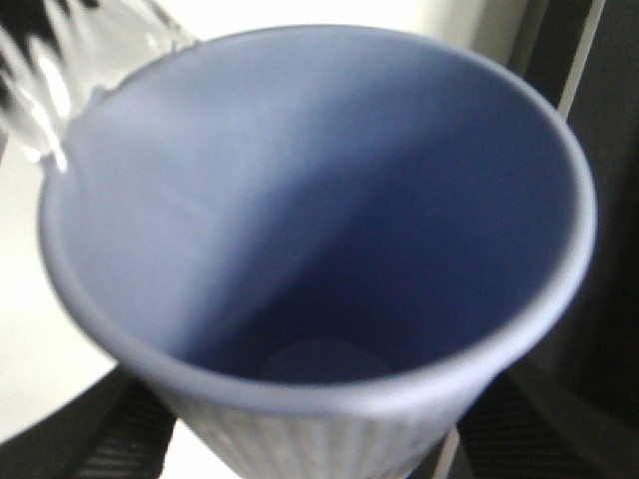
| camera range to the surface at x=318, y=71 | 109 millimeters. |
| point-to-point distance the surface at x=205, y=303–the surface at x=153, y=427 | 32 millimeters. |
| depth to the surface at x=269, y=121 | 114 millimeters. |
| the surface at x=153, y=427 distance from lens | 99 millimeters. |
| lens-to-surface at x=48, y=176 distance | 78 millimeters. |
